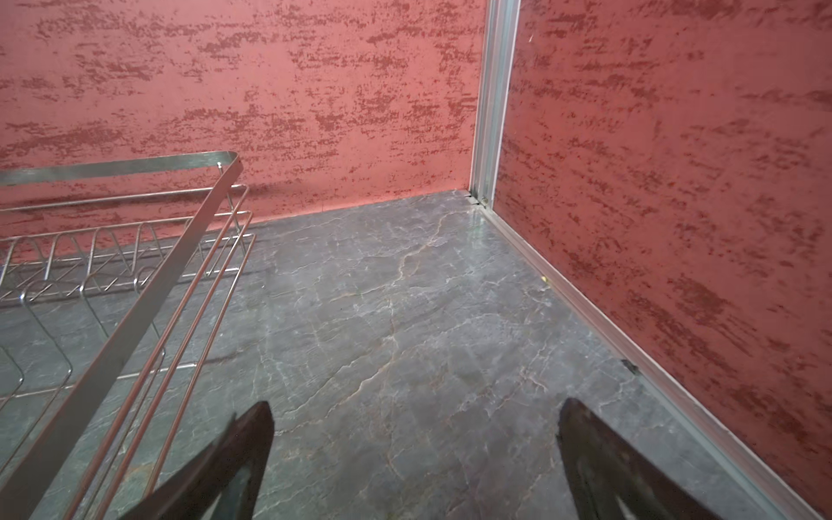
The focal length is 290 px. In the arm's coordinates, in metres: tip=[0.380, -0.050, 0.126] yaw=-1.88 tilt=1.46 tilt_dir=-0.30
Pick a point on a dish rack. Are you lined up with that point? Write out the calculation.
Dish rack: pixel (102, 287)
Spot straight below the gripper: below the image
Error right in the image ≈ -0.341 m
Error up in the image ≈ 0.201 m
Image right, in the arm's axes = (cos(yaw), sin(yaw)) = (cos(-1.88), sin(-1.88)) = (-0.304, -0.953)
Image up, in the arm's axes = (-sin(yaw), cos(yaw)) = (0.953, -0.304)
Move = error right · image right + error up · image up = -0.341 · (-0.304, -0.953) + 0.201 · (0.953, -0.304) = (0.295, 0.264) m
Goal = tip + move = (0.380, -0.050) + (0.295, 0.264) = (0.675, 0.214) m
Length of the move = √(0.295² + 0.264²) = 0.396 m
Lined up (within 0.02 m)? 0.396 ≥ 0.02, so no
